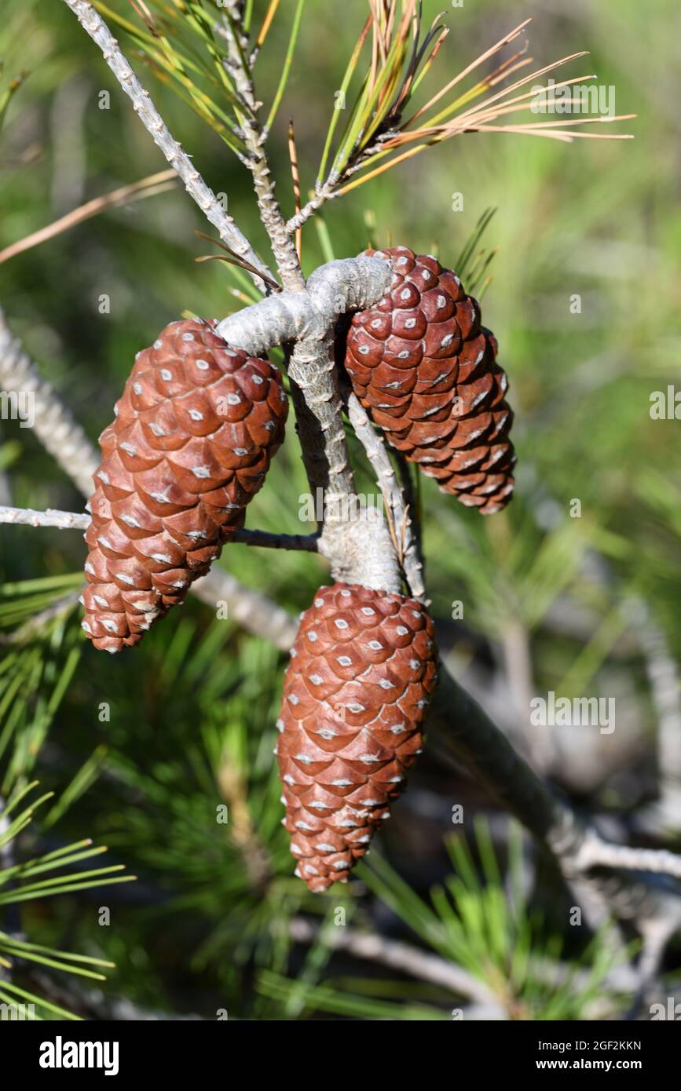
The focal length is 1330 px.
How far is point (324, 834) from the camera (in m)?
0.36
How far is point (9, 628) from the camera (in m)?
0.47
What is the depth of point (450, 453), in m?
0.37
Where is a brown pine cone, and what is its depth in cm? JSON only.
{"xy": [175, 476], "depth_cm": 31.9}
